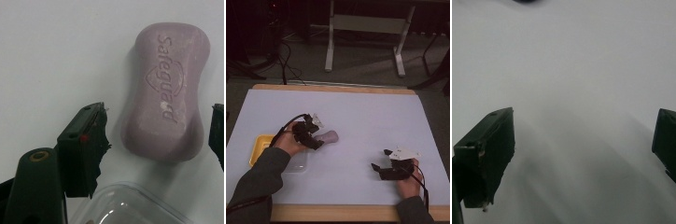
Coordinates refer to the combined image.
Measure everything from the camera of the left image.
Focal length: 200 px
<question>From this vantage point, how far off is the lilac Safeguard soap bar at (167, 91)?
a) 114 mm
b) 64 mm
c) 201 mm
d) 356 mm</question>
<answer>a</answer>
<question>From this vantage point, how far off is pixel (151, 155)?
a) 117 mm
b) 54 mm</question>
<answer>a</answer>
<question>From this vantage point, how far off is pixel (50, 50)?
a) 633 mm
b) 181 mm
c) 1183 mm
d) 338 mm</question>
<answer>b</answer>
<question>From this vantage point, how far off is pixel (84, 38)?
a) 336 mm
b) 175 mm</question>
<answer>b</answer>
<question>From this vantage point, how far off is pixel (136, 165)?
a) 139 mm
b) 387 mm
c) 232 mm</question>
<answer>a</answer>
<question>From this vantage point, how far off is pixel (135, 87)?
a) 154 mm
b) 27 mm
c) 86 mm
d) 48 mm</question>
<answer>a</answer>
